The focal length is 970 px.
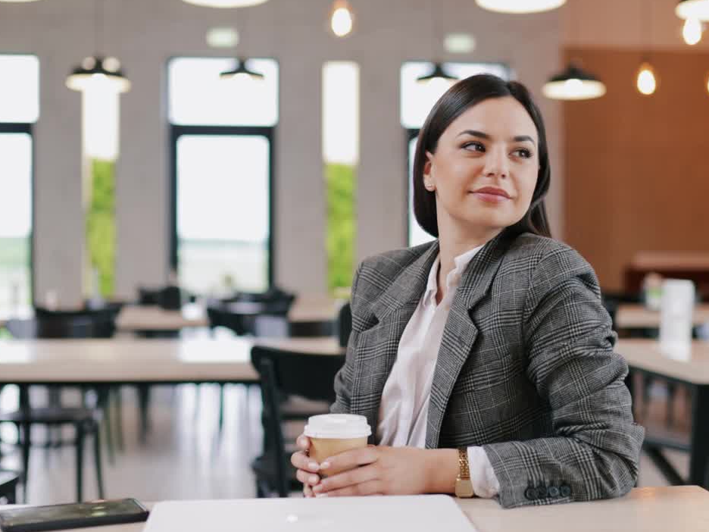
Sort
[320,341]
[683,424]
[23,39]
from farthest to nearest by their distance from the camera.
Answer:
1. [23,39]
2. [683,424]
3. [320,341]

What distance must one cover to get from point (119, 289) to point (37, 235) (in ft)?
3.04

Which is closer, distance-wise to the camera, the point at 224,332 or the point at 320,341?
the point at 320,341

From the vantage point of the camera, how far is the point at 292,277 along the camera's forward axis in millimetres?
9798

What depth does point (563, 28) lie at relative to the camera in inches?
401

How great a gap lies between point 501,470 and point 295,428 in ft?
16.3

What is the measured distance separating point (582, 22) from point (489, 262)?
9429mm

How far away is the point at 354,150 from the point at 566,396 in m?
8.66

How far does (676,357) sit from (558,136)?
7.21m

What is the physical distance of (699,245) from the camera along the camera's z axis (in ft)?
34.7

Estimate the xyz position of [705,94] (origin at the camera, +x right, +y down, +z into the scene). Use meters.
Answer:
(3.84, -1.88, 10.50)

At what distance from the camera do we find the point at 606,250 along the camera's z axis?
10453 mm

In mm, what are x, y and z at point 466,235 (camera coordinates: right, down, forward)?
(188, -51, 1623)

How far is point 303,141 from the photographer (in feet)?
31.9

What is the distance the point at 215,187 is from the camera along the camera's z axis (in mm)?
9853

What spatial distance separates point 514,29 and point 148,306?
16.0 feet

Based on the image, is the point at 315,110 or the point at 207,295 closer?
the point at 207,295

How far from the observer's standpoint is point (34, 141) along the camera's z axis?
9.54 metres

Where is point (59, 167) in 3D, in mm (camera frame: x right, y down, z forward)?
(-2841, -946, 9539)

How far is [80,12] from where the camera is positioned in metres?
9.51

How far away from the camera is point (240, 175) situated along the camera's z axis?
9857mm

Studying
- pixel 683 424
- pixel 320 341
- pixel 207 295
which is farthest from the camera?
pixel 207 295

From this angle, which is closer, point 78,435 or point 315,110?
point 78,435
